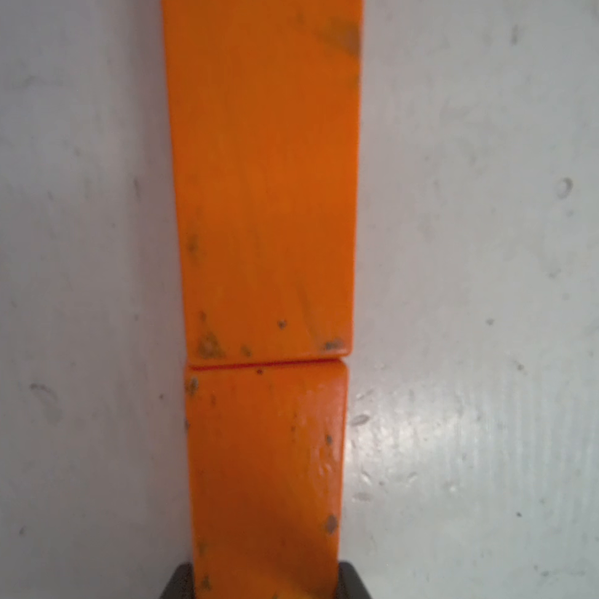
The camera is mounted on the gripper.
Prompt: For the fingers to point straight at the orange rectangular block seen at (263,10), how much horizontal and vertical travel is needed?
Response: 0.1 in to the right / 4.0 in up

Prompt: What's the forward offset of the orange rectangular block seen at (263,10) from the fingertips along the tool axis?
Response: ~0.4 in

